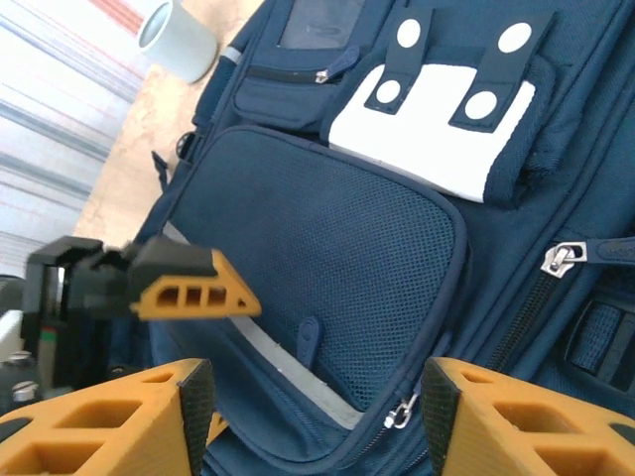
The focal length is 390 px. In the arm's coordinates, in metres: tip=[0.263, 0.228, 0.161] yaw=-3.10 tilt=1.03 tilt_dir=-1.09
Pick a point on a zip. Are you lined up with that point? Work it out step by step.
Zip: at (616, 252)
Where the gripper would land if lowered straight down: (424, 393)
Error right in the picture ≈ 0.068 m
Error up in the picture ≈ 0.043 m
Picture right, in the arm's axes = (cos(yaw), sin(yaw)) = (cos(-3.10), sin(-3.10)) = (-0.999, -0.042)
Picture up, in the arm's axes = (-sin(yaw), cos(yaw)) = (0.042, -0.999)
Move = error right × picture right + error up × picture up = 0.068 × (-0.999, -0.042) + 0.043 × (0.042, -0.999) = (-0.066, -0.046) m
Goal = tip + move = (0.263, 0.228) + (-0.066, -0.046) = (0.197, 0.182) m
Distance to move = √((-0.066)² + (-0.046)²) = 0.080 m
Lined up (within 0.02 m)? 0.080 ≥ 0.02, so no
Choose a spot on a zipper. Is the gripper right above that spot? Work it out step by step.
Zipper: at (347, 59)
Where the gripper would land if lowered straight down: (424, 393)
Error right in the picture ≈ -0.029 m
Error up in the picture ≈ 0.195 m
Picture right, in the arm's axes = (cos(yaw), sin(yaw)) = (cos(-3.10), sin(-3.10)) = (-0.999, -0.042)
Picture up, in the arm's axes = (-sin(yaw), cos(yaw)) = (0.042, -0.999)
Move = error right × picture right + error up × picture up = -0.029 × (-0.999, -0.042) + 0.195 × (0.042, -0.999) = (0.037, -0.194) m
Goal = tip + move = (0.263, 0.228) + (0.037, -0.194) = (0.300, 0.034) m
Distance to move = √(0.037² + (-0.194)²) = 0.197 m
Lined up (within 0.02 m)? 0.197 ≥ 0.02, so no
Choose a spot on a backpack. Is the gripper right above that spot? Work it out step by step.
Backpack: at (409, 171)
Where the gripper would land if lowered straight down: (424, 393)
Error right in the picture ≈ 0.001 m
Error up in the picture ≈ 0.099 m
Picture right, in the arm's axes = (cos(yaw), sin(yaw)) = (cos(-3.10), sin(-3.10)) = (-0.999, -0.042)
Picture up, in the arm's axes = (-sin(yaw), cos(yaw)) = (0.042, -0.999)
Move = error right × picture right + error up × picture up = 0.001 × (-0.999, -0.042) + 0.099 × (0.042, -0.999) = (0.003, -0.099) m
Goal = tip + move = (0.263, 0.228) + (0.003, -0.099) = (0.266, 0.129) m
Distance to move = √(0.003² + (-0.099)²) = 0.099 m
Lined up (within 0.02 m)? 0.099 ≥ 0.02, so no
